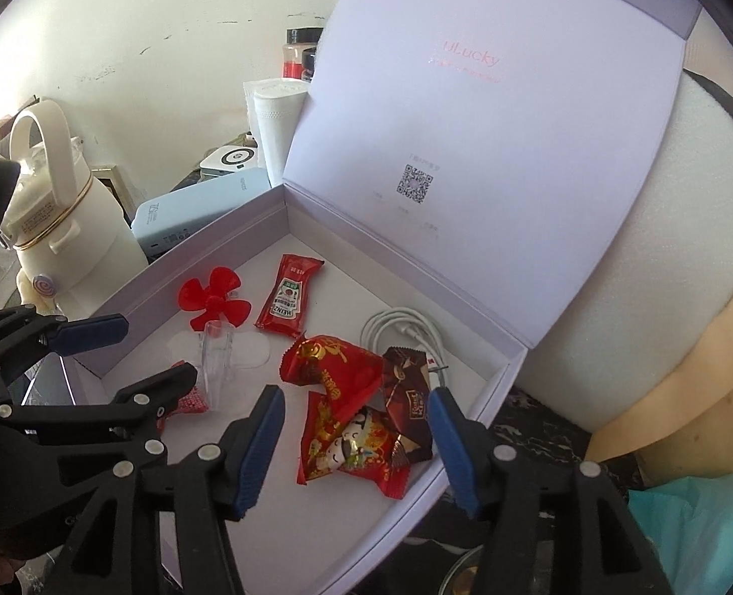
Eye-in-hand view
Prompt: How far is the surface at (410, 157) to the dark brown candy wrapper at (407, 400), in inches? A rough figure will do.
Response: 6

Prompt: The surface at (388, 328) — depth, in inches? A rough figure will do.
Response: 9

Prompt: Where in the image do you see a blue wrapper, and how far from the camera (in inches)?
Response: No blue wrapper visible

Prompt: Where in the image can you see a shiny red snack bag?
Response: (352, 447)

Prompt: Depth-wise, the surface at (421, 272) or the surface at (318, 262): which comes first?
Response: surface at (421, 272)

